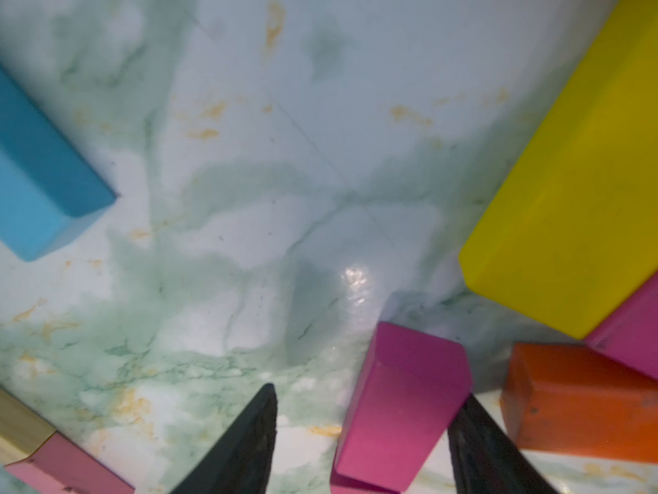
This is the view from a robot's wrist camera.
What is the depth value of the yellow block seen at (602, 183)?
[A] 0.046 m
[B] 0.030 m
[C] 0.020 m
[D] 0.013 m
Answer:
A
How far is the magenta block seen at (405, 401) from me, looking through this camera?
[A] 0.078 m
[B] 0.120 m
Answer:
A
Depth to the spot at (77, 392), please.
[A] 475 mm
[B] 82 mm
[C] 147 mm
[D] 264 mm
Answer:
C
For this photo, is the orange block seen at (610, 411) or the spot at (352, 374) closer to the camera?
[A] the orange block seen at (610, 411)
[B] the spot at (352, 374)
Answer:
A
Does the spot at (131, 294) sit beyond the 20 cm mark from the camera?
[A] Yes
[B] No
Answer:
B
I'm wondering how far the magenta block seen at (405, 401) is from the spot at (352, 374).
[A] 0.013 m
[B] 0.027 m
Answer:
B
